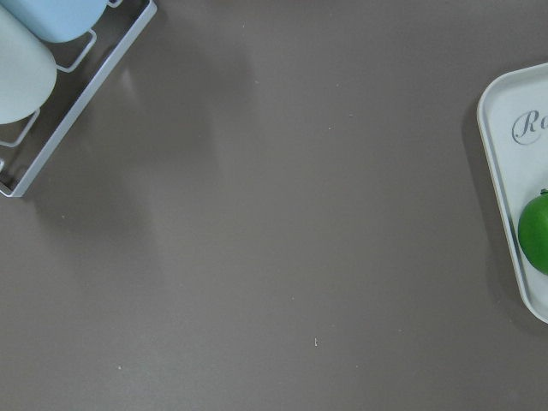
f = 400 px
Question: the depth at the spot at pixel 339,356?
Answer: Looks like 14.3 in.

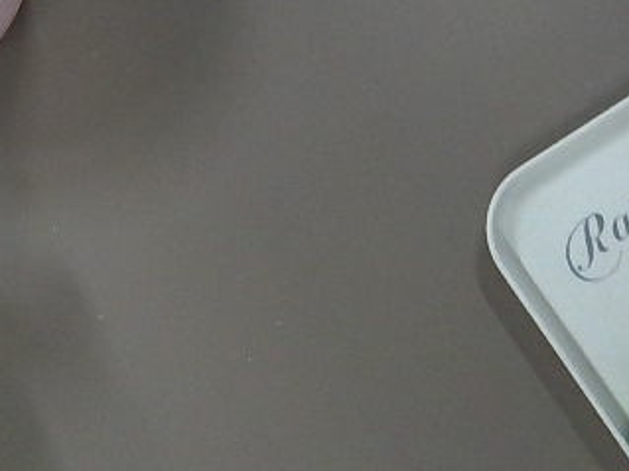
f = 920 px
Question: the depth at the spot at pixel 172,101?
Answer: Looks like 18.6 in.

